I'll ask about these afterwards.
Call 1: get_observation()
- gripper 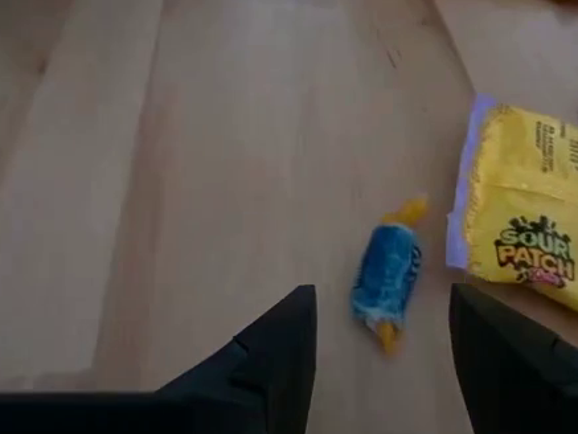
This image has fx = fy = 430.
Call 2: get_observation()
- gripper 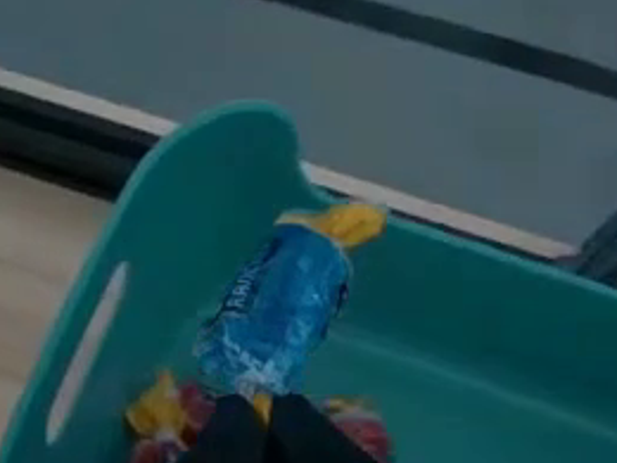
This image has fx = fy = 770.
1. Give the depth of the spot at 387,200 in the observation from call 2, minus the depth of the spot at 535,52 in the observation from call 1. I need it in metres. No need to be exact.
0.08
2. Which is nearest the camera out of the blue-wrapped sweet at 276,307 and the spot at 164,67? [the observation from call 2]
blue-wrapped sweet at 276,307
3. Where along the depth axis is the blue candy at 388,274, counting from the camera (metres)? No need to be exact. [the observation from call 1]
0.12
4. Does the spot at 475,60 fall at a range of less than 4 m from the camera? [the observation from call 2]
yes
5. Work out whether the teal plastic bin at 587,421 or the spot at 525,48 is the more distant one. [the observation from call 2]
spot at 525,48
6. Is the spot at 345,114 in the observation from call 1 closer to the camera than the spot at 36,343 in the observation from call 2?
yes
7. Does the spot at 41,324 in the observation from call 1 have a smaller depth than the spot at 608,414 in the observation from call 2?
yes
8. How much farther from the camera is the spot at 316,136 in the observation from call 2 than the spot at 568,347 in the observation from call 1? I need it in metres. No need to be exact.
1.28
